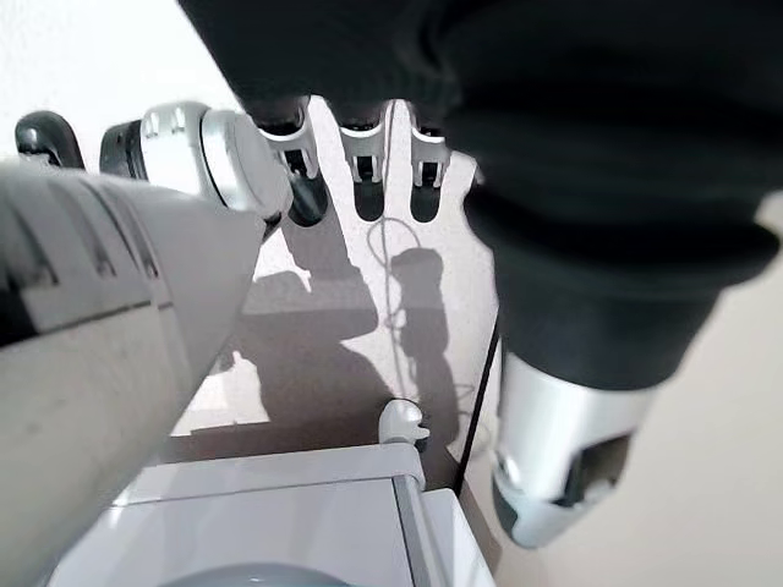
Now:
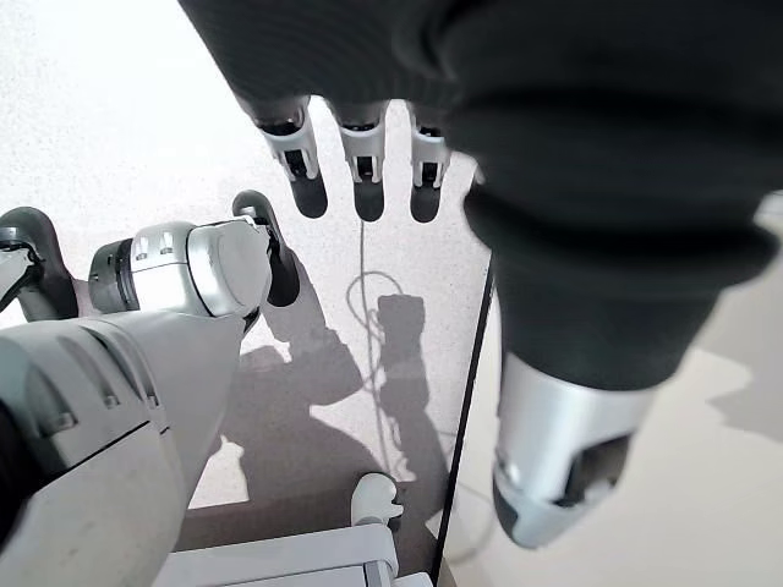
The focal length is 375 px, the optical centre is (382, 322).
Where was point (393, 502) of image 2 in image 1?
[419, 425]
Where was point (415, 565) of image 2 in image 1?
[439, 482]
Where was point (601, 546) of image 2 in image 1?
[634, 464]
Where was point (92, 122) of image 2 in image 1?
[102, 15]
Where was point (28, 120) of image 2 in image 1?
[38, 15]
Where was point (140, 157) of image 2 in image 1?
[154, 55]
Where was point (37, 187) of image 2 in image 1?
[51, 96]
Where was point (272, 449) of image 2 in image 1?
[302, 372]
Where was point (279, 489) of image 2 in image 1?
[310, 410]
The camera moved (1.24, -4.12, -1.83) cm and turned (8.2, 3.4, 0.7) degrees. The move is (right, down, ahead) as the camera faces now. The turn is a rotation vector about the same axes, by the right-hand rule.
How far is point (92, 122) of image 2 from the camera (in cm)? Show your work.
In image 1: (102, 15)
Lens distortion: too large to triangulate
Depth by eye ~ 60.3 cm
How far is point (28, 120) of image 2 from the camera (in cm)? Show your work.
In image 1: (38, 15)
Lens distortion: too large to triangulate
Depth by eye ~ 58.5 cm
